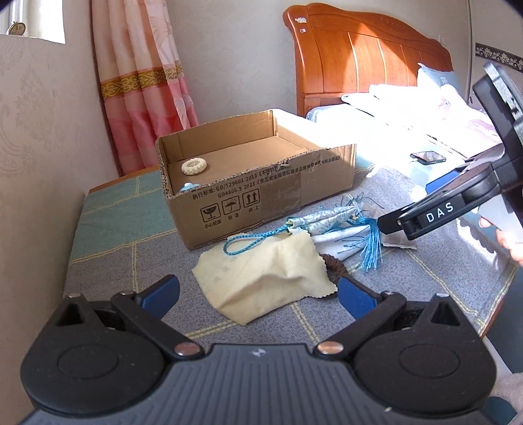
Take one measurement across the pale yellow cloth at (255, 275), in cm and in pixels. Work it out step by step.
Real size ≈ 11.3 cm
Edges: (204, 295), (318, 253)
Apparent size = sqrt((318 - 204)^2 + (295 - 253)^2) = 121 px
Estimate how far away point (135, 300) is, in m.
0.09
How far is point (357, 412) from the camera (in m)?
0.03
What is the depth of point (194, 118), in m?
0.94
